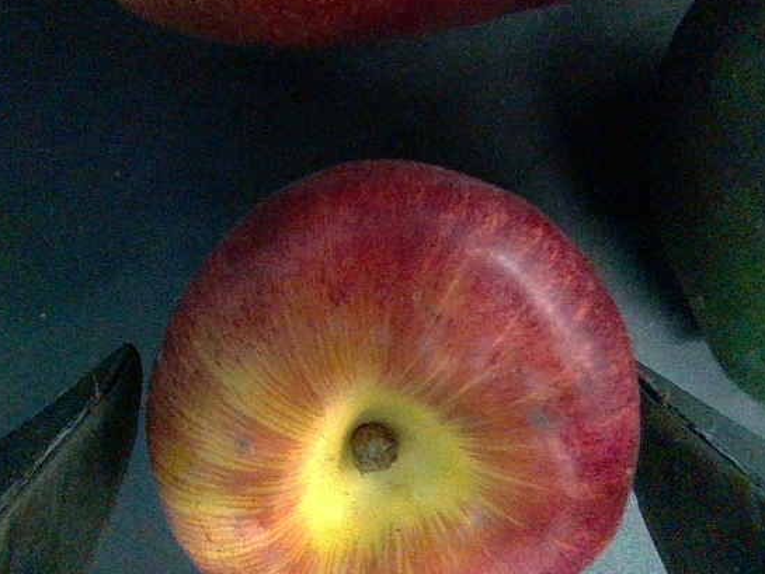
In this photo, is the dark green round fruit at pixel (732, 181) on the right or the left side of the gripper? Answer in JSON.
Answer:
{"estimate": "right"}
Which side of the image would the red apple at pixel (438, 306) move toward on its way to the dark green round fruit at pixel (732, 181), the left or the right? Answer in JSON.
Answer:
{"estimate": "right"}
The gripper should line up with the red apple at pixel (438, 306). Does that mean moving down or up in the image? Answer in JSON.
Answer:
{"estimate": "up"}
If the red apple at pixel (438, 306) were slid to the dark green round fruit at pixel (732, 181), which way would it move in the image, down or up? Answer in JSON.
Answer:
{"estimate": "up"}
